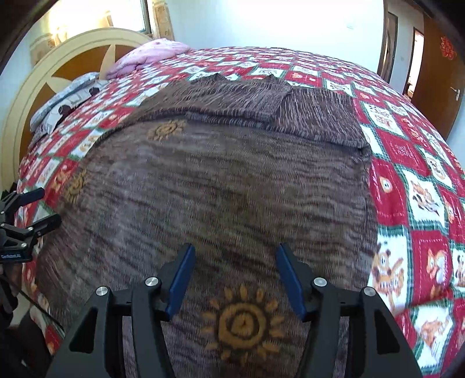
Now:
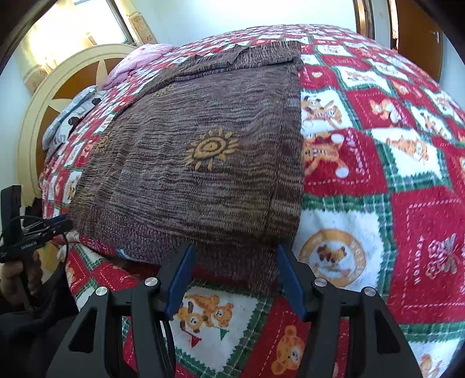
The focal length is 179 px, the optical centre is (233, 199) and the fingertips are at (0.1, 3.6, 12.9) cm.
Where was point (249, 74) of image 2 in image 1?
[303, 156]
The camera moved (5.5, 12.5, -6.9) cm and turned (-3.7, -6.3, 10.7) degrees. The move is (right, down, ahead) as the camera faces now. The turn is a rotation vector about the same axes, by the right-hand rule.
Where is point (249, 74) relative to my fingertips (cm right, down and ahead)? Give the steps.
Match in image 1: (303, 156)
Lens distortion: noticeable, but triangulation still works here
Corrected for the turn = (303, 156) rotated by (3.7, 6.3, -10.7) degrees = (317, 126)
Parallax in x = 317 - 249 = 68 px
Pixels from centre = 317 - 233 = 84 px
Depth = (focal length × move right - pixels from centre × move ahead) / parallax = (179 × 5.5 - 84 × (-6.9)) / 68 = (984.5 - (-579.6)) / 68 = 1564.1 / 68 = 23.0 cm
Right of the camera ≈ 2.4 cm
Down from the camera ≈ -19.7 cm
Offset = (right, down, depth) - fingertips = (2.4, -19.7, 23.0) - (0.1, 3.6, 12.9) = (2.3, -23.3, 10.1) cm
Between the fingers? no
